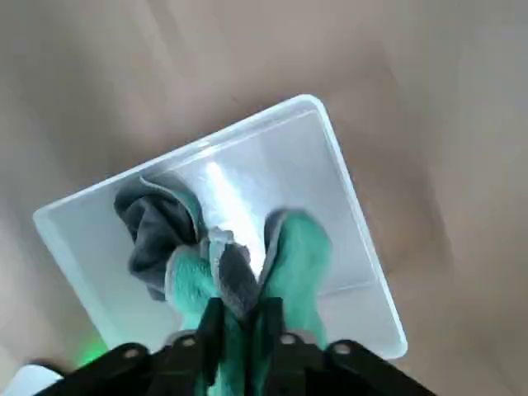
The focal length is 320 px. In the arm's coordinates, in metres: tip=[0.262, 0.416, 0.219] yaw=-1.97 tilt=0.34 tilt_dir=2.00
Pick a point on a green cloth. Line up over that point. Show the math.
Green cloth: pixel (301, 249)
Where the gripper would land: (247, 311)
Error right in the image ≈ 0.022 m
Error up in the image ≈ 0.025 m
Image right, in the arm's axes = (cos(yaw), sin(yaw)) = (cos(-1.97), sin(-1.97)) = (-0.389, -0.921)
Image up, in the arm's axes = (-sin(yaw), cos(yaw)) = (0.921, -0.389)
Move = error right * image right + error up * image up = 0.022 * (-0.389, -0.921) + 0.025 * (0.921, -0.389) = (0.014, -0.030) m
Goal = tip + move = (0.262, 0.416) + (0.014, -0.030) = (0.276, 0.386) m
Length of the move = sqrt(0.014^2 + (-0.030)^2) = 0.033 m
Already lined up (within 0.02 m)? 0.033 >= 0.02, so no
